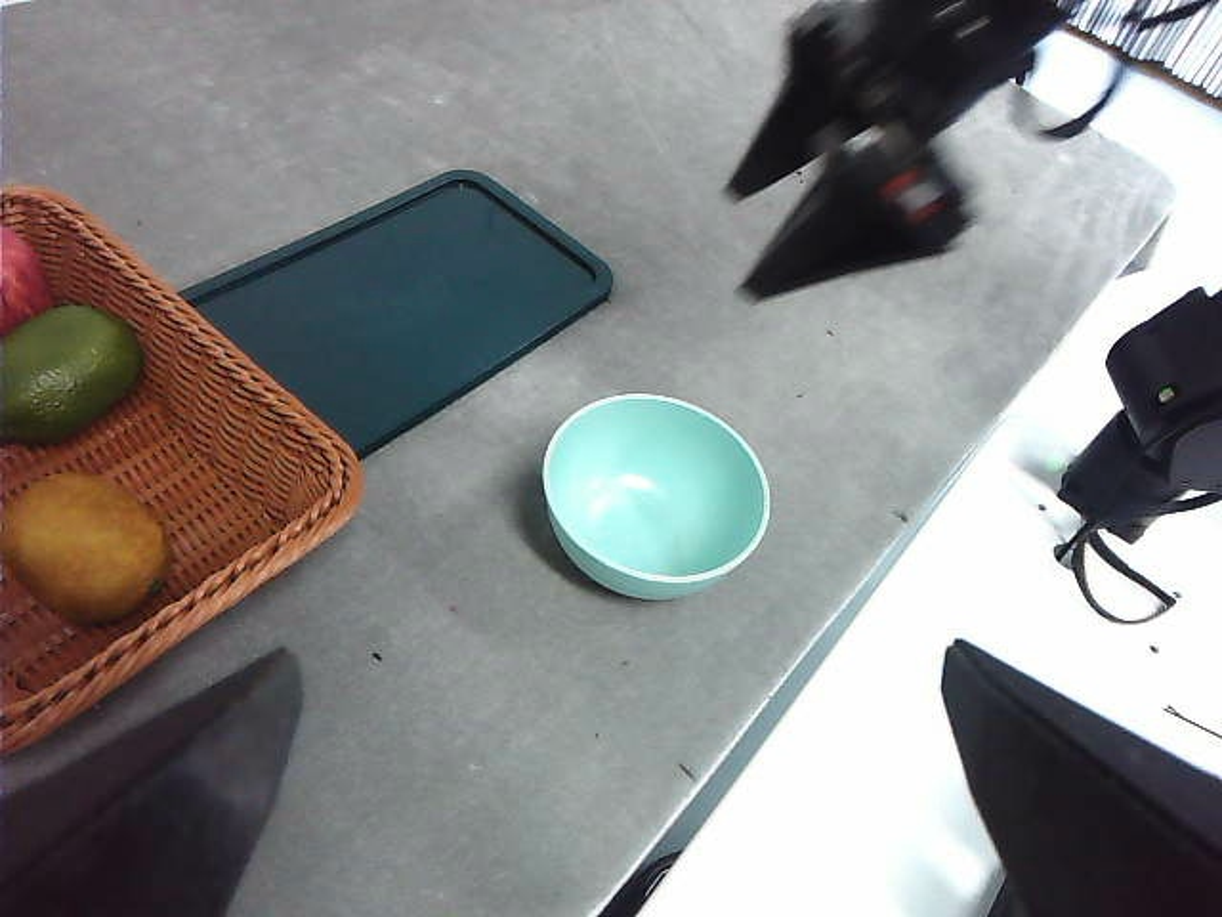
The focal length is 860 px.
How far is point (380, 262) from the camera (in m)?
0.583
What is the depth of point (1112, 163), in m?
0.870
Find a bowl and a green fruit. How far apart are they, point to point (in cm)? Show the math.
Bowl: at (655, 491), depth ≈ 50.1 cm
Green fruit: at (69, 362), depth ≈ 42.0 cm
Gap in the image plane ≈ 29.3 cm
Depth gap = 50.1 - 42.0 = 8.1 cm
Total distance = √(gap in the image plane² + depth gap²) = √(29.3² + 8.1²) = 30.4 cm
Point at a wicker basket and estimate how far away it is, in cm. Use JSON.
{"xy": [243, 476], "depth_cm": 44.6}
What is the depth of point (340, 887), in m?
0.357
